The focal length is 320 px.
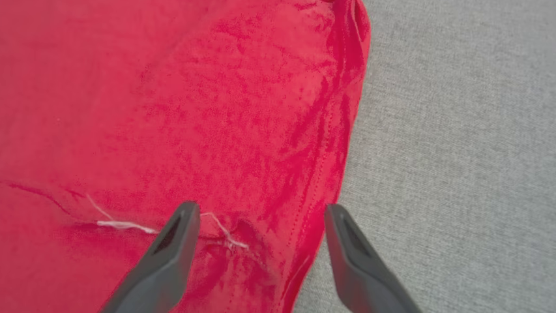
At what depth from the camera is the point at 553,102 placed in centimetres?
19.0

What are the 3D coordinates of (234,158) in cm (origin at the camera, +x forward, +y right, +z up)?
(15.8, -2.2, -0.1)

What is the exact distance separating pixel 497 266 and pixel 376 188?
61 mm

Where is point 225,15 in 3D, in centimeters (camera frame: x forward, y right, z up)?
(19.5, -3.1, 8.3)

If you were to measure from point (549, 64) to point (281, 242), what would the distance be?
0.195 meters

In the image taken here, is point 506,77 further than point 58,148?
Yes

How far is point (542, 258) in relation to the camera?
148 millimetres

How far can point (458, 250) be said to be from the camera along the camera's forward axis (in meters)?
0.146

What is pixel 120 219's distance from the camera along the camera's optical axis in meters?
0.142

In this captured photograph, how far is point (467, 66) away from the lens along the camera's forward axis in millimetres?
196

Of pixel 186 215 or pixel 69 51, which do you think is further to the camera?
pixel 69 51

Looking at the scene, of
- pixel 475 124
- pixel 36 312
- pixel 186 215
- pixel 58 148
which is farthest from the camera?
pixel 475 124

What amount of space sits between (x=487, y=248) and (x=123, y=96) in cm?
19.4

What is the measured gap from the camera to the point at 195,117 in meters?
0.167

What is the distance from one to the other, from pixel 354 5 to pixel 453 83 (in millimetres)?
73

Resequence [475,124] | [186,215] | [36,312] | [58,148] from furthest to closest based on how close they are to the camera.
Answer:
[475,124] → [58,148] → [36,312] → [186,215]

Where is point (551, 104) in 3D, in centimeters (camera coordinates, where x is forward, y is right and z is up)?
(18.9, 15.0, 2.8)

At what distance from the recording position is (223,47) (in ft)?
0.611

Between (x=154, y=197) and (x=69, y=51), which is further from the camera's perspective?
(x=69, y=51)

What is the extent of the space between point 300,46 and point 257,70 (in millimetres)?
29

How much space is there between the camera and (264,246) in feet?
0.455

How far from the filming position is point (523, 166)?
168mm

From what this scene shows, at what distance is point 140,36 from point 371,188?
0.157 m
